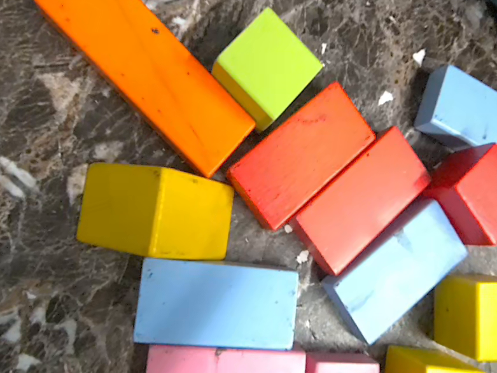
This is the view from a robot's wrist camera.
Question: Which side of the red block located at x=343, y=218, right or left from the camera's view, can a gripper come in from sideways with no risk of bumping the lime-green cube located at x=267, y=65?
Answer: right

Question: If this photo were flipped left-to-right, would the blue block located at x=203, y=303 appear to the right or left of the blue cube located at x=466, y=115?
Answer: right

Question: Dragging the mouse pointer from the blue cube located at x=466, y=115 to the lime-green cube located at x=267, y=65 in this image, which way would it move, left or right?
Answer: left

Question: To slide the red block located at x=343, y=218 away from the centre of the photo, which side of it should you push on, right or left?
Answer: left

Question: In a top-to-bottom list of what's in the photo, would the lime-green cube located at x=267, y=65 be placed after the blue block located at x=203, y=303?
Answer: no

